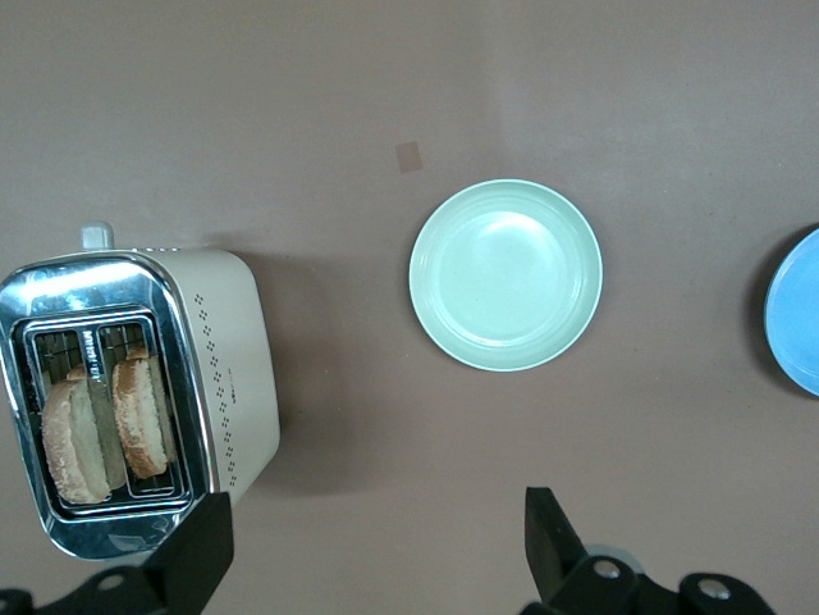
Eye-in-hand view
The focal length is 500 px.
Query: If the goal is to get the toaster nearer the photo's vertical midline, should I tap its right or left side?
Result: left
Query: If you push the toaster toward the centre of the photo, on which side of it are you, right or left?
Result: left
